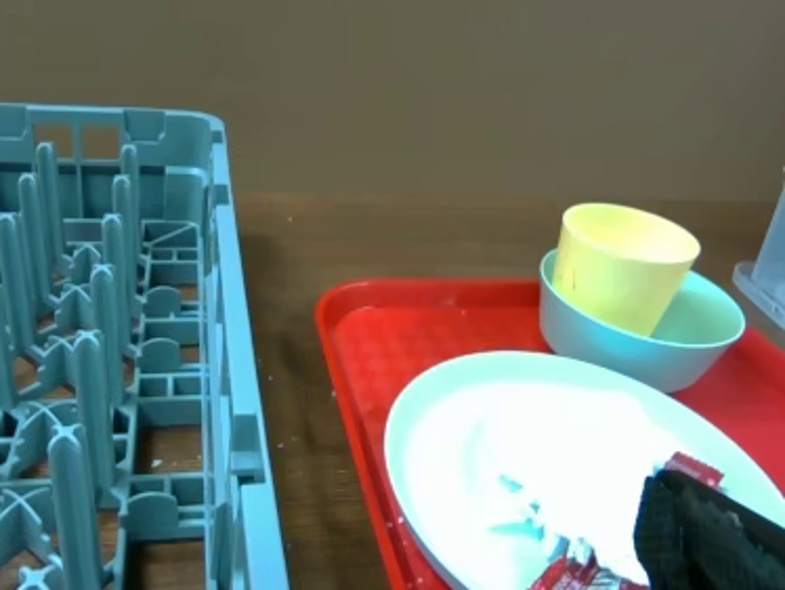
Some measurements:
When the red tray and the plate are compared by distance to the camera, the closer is the plate.
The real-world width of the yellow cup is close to 67 mm.
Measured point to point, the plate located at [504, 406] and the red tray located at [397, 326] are 96 mm apart.
